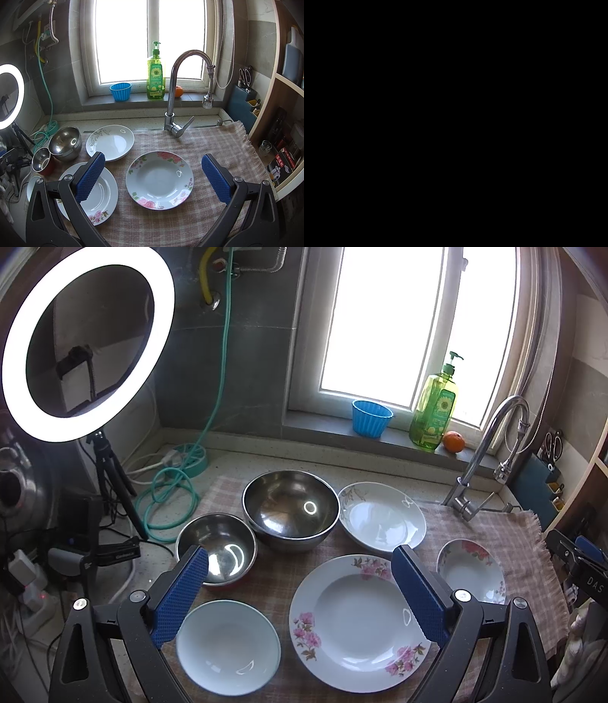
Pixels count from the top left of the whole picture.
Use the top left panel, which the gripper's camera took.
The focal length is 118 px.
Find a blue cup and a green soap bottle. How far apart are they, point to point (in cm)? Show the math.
Blue cup: at (121, 91), depth ~ 53.5 cm
Green soap bottle: at (155, 76), depth ~ 51.3 cm
Gap in the image plane ~ 17.5 cm
Depth gap = 53.5 - 51.3 = 2.2 cm
Distance = sqrt(gap in the image plane**2 + depth gap**2) = sqrt(17.5**2 + 2.2**2) = 17.6 cm
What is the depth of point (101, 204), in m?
0.227
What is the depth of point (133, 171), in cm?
30.2
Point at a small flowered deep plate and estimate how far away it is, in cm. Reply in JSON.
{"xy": [159, 179], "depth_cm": 30.7}
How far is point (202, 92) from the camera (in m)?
0.685
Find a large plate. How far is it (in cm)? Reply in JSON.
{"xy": [99, 192], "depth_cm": 25.6}
